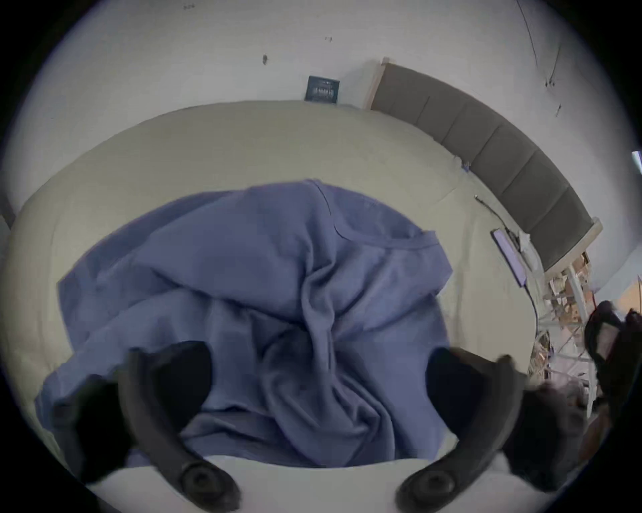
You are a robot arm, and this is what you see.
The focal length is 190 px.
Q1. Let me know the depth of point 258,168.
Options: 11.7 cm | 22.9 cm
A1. 22.9 cm

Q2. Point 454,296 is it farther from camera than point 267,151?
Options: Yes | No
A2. No

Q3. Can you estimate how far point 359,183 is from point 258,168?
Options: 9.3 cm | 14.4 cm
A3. 14.4 cm

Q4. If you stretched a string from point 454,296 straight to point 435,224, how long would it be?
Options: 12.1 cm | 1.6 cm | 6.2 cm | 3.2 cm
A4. 12.1 cm

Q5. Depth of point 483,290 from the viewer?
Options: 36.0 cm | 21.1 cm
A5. 21.1 cm

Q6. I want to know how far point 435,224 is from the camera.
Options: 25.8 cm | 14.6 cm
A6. 25.8 cm

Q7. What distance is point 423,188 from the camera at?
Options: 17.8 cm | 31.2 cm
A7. 31.2 cm

